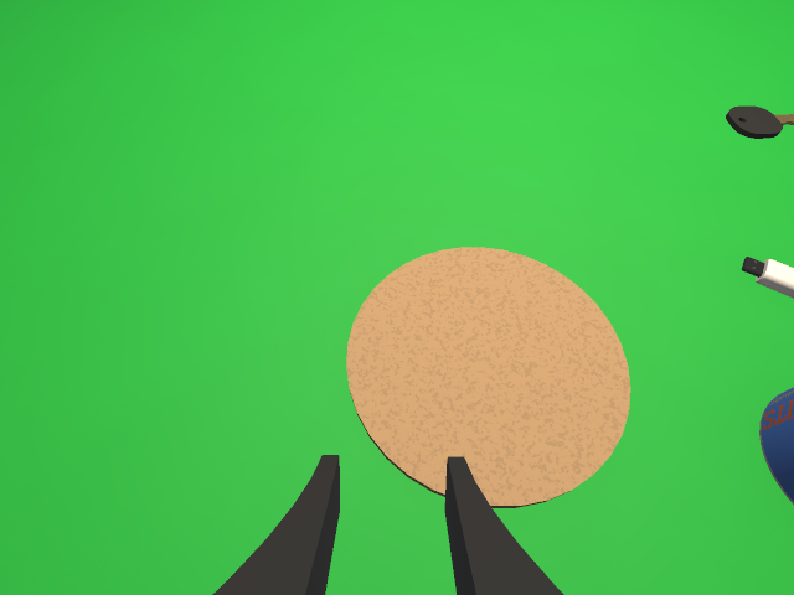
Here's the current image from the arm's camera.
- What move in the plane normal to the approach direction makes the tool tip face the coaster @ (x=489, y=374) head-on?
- 34 mm right, 11 mm up.
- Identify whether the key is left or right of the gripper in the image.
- Right.
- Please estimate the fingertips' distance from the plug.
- Approx. 177 mm.
